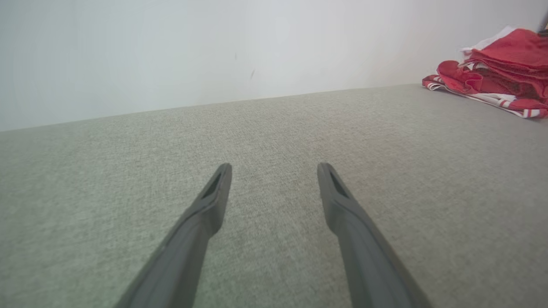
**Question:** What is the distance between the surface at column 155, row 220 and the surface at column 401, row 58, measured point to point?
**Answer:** Around 29.0 inches

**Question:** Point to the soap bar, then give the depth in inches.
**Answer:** Soap bar not found

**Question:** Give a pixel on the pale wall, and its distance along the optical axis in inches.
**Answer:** column 210, row 52, 16.5 inches

